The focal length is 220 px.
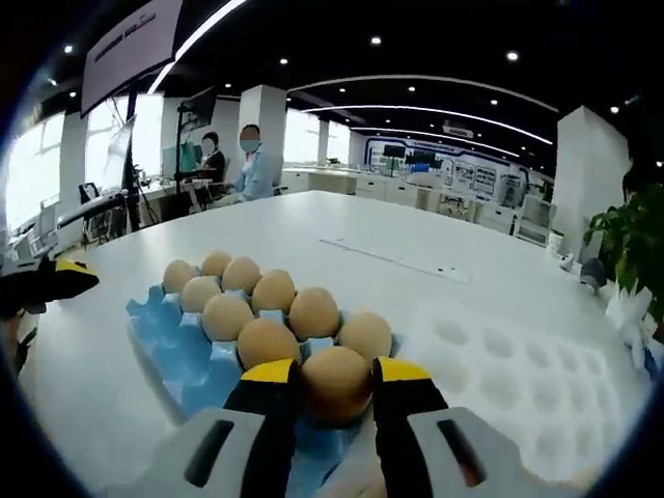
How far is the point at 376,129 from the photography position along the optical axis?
5.883m

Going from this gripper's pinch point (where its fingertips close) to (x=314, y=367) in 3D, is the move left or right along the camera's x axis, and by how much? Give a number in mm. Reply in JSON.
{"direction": "left", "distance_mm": 22}

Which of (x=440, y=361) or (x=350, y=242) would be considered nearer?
(x=440, y=361)

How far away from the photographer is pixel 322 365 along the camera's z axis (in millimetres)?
100

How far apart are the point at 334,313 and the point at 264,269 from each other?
0.605 ft

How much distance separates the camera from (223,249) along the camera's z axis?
365mm

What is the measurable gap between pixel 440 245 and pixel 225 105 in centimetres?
555.4

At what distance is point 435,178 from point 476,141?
180.21 inches

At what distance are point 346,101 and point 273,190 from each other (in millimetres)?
4288

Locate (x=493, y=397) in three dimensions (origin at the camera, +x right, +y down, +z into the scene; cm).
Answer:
(11.2, 9.9, 10.0)

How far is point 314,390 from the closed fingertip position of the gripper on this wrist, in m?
0.042

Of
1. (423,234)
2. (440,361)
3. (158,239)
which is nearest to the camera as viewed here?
(440,361)

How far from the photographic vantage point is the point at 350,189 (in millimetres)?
3694

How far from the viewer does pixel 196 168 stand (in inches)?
54.52

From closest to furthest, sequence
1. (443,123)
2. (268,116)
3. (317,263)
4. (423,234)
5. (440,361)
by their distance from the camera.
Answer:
1. (440,361)
2. (317,263)
3. (423,234)
4. (268,116)
5. (443,123)

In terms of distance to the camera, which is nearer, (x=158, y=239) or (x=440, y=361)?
(x=440, y=361)

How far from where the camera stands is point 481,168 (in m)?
5.180

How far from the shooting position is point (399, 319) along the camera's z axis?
0.765 ft

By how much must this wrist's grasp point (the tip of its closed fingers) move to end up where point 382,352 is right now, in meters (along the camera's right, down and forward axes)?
(0.022, 0.011, 0.015)

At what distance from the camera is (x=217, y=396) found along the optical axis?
0.345 ft

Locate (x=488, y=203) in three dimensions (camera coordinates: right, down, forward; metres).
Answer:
(1.775, -0.627, 2.043)

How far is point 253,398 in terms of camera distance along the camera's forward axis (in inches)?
2.47

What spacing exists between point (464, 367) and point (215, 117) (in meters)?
5.581

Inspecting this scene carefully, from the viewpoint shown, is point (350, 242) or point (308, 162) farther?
point (308, 162)

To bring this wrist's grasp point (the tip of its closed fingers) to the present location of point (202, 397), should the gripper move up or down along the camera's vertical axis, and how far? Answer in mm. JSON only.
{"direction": "down", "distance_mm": 32}

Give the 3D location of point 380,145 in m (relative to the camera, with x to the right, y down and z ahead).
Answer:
(1.355, -3.391, 5.920)

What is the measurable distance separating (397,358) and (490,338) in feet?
0.330
